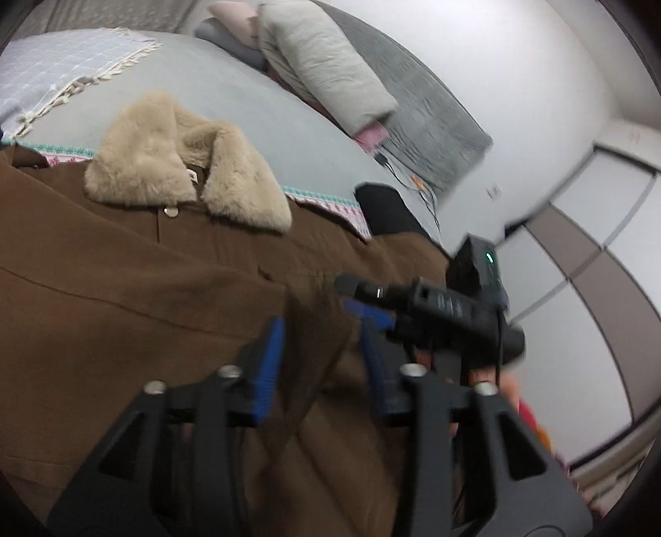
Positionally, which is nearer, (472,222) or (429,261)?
(429,261)

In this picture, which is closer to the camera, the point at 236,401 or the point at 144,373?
the point at 236,401

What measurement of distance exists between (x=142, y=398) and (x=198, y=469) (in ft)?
0.117

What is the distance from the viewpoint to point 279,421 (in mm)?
147

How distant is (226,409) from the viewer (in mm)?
64

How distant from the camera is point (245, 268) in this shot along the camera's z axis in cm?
20.6

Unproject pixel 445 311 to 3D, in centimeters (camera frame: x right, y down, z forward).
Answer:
(8.2, 3.0, 15.4)

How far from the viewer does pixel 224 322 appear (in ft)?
0.547

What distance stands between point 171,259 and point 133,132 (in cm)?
13.3

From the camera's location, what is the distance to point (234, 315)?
0.174 meters

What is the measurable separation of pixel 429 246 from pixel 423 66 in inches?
52.08

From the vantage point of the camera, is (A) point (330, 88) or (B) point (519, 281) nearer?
(A) point (330, 88)

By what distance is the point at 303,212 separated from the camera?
31.2 cm

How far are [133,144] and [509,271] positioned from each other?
1860mm

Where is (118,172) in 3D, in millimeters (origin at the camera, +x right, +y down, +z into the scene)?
(-169, -78, 149)

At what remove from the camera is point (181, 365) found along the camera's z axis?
131mm

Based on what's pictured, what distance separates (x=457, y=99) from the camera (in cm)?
112.6
